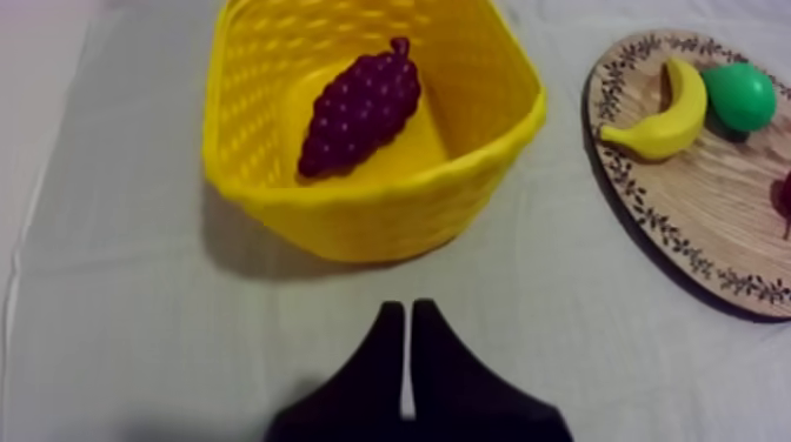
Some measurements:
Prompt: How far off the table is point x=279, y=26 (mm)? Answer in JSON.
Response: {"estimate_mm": 64}

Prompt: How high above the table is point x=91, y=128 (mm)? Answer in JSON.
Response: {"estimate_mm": 0}

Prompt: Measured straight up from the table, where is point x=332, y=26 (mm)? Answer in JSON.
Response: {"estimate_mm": 44}

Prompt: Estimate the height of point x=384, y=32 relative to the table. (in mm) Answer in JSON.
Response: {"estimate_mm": 29}

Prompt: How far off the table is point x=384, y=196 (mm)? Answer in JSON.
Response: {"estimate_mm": 109}

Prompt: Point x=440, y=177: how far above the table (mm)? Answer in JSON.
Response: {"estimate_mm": 110}

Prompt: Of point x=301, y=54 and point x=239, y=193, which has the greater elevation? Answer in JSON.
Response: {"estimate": "point x=239, y=193"}

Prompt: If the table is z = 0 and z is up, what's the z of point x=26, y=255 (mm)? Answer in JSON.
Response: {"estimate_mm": 0}

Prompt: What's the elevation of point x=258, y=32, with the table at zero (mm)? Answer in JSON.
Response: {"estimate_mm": 71}

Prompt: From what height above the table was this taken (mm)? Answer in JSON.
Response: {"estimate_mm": 290}

